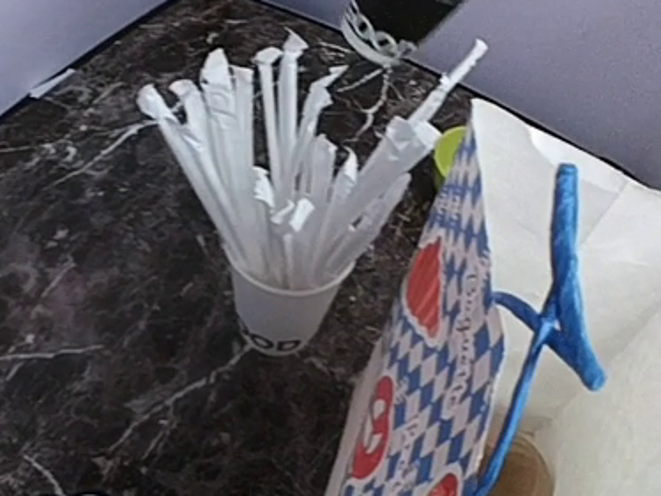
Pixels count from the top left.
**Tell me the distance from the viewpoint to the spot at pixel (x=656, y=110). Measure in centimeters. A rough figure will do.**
Roughly 68 cm from the viewpoint.

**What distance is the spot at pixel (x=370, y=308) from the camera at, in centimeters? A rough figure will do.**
It's roughly 51 cm from the lens.

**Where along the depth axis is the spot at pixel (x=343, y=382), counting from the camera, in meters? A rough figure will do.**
Looks like 0.46 m.

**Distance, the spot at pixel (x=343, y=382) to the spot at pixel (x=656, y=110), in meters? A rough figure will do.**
0.54 m

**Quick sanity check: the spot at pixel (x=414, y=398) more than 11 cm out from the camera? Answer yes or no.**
yes

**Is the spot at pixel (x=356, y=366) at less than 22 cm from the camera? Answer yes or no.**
no

